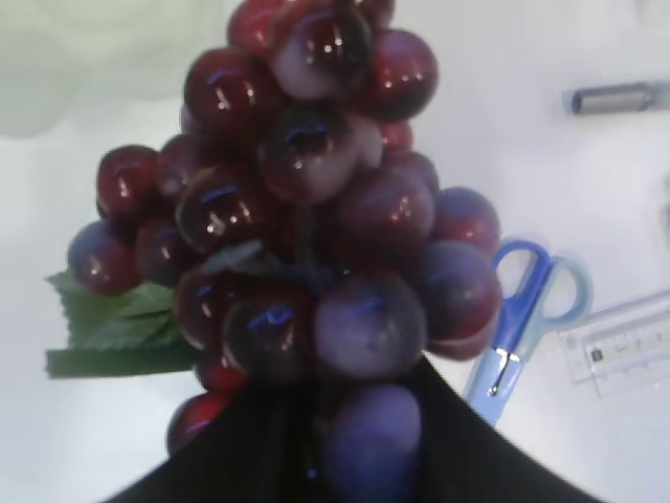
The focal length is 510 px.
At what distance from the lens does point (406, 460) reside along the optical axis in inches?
3.02

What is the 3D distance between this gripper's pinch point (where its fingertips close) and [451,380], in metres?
0.154

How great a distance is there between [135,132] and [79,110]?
31 mm

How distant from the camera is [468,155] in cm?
26.1

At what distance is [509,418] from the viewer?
257mm

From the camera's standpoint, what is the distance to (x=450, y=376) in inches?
10.15

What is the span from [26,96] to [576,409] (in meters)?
0.319

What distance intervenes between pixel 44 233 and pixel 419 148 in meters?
0.196

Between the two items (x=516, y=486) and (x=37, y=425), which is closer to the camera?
(x=516, y=486)

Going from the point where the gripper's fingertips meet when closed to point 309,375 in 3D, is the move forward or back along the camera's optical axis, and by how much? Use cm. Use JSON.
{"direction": "back", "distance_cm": 3.0}

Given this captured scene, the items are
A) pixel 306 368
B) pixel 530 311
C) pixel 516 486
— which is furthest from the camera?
pixel 530 311

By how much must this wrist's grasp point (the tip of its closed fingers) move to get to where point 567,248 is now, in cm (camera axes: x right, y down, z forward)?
(11.4, -2.4, 13.8)

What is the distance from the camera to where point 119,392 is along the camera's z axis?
26.3 centimetres

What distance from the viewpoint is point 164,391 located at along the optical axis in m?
0.262

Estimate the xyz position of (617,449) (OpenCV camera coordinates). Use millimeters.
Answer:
(138, 105, 255)

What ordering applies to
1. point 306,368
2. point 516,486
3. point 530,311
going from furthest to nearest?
point 530,311, point 306,368, point 516,486

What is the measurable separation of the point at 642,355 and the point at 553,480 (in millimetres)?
226

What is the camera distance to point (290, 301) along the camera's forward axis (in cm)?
9.0

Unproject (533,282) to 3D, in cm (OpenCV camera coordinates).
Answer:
(9.7, 2.4, 25.3)

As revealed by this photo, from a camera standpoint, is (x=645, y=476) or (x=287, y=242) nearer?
(x=287, y=242)

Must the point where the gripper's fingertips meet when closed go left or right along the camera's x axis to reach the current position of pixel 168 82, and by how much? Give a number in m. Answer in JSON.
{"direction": "left", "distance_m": 0.088}

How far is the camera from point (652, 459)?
10.01 inches

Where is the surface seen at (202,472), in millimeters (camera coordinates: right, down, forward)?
(-17, 31, 68)

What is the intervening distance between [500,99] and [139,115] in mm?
184

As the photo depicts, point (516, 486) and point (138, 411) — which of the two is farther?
point (138, 411)

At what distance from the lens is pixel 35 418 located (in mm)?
264
